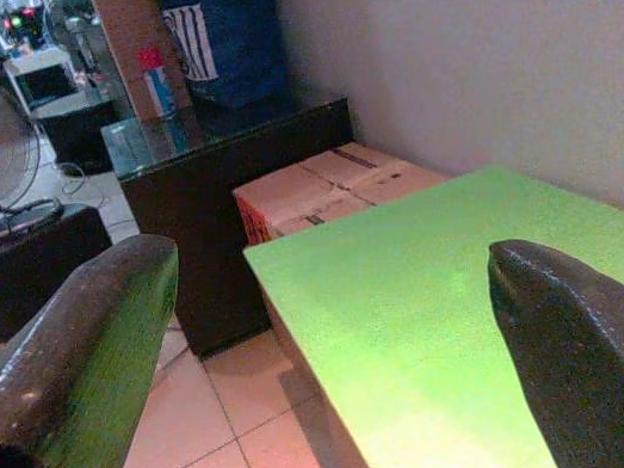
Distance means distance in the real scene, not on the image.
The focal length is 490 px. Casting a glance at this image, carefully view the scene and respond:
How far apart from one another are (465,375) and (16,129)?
1304mm

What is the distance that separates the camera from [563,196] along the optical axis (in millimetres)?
658

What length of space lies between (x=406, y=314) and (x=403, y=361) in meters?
0.06

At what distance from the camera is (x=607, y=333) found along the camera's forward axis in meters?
0.07

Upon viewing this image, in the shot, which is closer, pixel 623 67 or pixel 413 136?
pixel 623 67

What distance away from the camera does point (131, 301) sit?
76 millimetres

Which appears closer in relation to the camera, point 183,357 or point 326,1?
point 326,1

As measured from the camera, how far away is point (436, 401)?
0.41 m

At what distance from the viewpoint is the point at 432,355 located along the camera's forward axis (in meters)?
0.45

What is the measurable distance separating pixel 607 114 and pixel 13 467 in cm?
67.2

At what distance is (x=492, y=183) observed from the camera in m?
0.72

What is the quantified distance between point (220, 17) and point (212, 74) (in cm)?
12.6

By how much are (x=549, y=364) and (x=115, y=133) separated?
1.16 meters

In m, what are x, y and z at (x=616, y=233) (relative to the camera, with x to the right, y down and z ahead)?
(0.353, -0.001, 0.570)

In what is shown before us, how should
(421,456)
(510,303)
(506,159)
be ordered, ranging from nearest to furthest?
(510,303), (421,456), (506,159)

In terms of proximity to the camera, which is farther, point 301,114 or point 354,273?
point 301,114

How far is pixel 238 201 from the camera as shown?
3.097 feet

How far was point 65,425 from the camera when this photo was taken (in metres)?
0.06

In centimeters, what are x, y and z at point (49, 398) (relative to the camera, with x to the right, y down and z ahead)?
(-3.2, 2.0, 5.9)

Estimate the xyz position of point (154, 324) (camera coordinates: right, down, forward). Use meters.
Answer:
(-0.029, 0.017, 0.088)

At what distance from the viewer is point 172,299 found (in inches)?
3.95

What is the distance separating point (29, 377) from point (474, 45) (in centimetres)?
75.8

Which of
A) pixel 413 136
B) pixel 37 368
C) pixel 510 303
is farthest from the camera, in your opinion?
pixel 413 136
